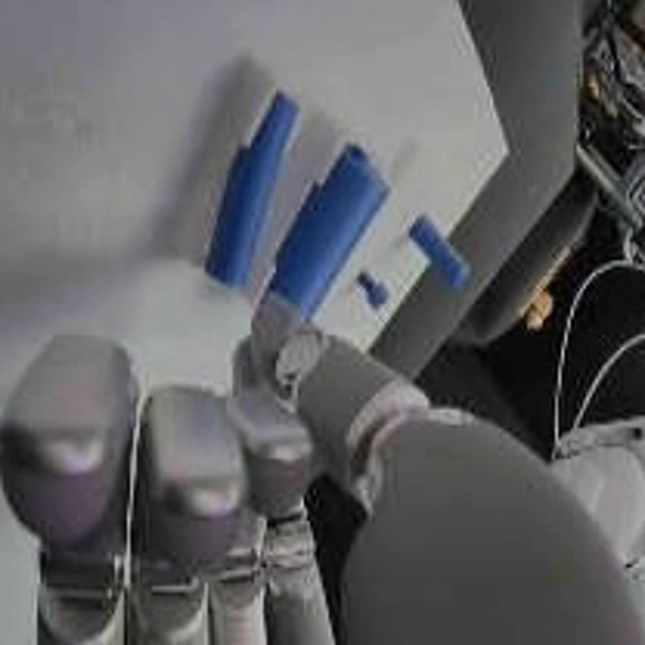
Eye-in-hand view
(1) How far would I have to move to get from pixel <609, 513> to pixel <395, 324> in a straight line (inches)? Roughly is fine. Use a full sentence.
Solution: The distance from pixel <609, 513> to pixel <395, 324> is 10 in.
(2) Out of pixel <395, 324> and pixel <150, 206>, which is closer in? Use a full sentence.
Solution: Of pixel <395, 324> and pixel <150, 206>, the one in front from the camera's view is pixel <150, 206>.
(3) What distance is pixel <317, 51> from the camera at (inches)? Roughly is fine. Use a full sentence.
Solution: The z-distance from the camera to pixel <317, 51> is 5 in.
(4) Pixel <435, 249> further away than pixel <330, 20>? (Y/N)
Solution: Y.
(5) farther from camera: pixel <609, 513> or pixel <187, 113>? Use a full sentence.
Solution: Between pixel <609, 513> and pixel <187, 113>, the one lying at greater depth is pixel <609, 513>.
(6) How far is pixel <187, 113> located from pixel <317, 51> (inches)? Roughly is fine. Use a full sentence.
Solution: As the crow flies, pixel <187, 113> to pixel <317, 51> is 2 in.
